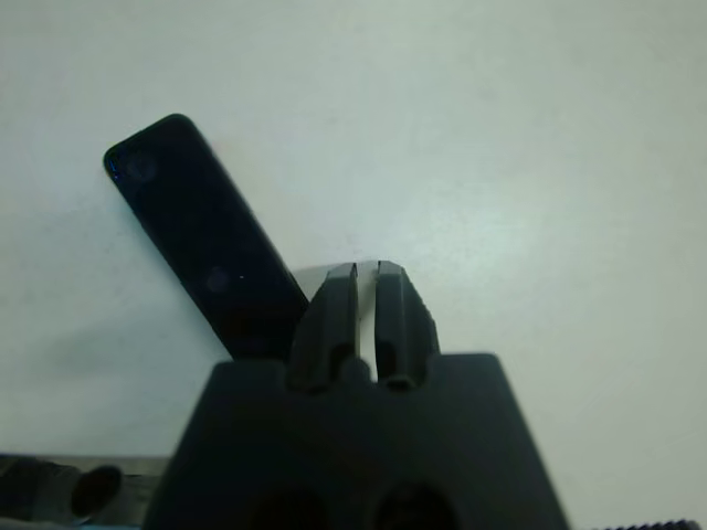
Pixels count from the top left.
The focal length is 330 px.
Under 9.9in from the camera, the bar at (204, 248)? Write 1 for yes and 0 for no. 1
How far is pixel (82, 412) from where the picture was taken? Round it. around 5in
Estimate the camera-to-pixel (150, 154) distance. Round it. around 4in
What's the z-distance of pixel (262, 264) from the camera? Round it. around 4in
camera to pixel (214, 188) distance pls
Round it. around 4in
